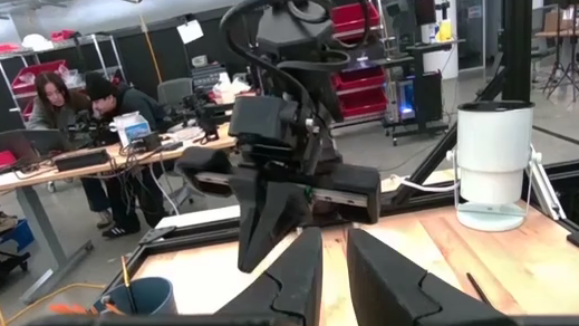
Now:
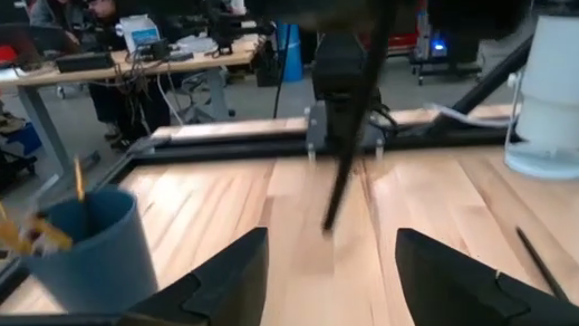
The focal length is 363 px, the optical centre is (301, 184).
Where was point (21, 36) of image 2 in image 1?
[20, 141]
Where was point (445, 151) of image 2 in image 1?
[410, 214]
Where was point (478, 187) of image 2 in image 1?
[437, 243]
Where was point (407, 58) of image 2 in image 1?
[380, 122]
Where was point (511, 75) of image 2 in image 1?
[448, 152]
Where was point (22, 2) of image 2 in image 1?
[17, 108]
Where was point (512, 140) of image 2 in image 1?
[460, 201]
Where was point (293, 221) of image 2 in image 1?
hidden
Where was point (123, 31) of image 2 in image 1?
[116, 128]
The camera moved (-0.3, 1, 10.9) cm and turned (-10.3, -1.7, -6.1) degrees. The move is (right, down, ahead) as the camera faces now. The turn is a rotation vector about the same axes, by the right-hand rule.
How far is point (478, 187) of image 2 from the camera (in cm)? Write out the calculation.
In image 1: (437, 243)
Lens distortion: small
Without the rotation = (437, 243) rotated by (10.3, 1.7, 6.1) degrees = (443, 192)
Shift in x = 443 - 478 = -35 px
Pixels from centre = 443 - 301 = 142 px
Depth = (focal length · move right - pixels from centre · move ahead) / shift = (363 · (-0.3) - 142 · 10.9) / (-35) = (-108.9 - 1547.8) / (-35) = -1656.7 / (-35) = 47.3 cm
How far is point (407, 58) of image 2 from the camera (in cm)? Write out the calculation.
In image 1: (380, 122)
Lens distortion: small
Without the rotation = (380, 122) rotated by (10.3, 1.7, 6.1) degrees = (405, 61)
Shift in y = 61 - 58 = 3 px, too small to triangulate
Depth ≈ 404.6 cm
